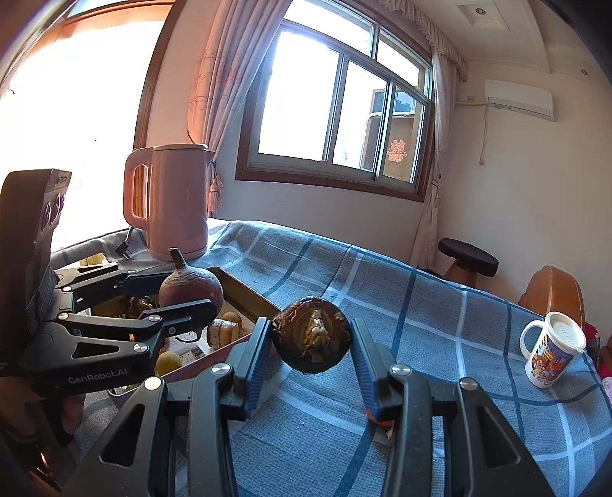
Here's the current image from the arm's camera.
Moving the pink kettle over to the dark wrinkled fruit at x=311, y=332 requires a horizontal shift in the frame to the right.
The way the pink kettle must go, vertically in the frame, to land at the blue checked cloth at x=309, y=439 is down.
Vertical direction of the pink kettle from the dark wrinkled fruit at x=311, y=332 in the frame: up
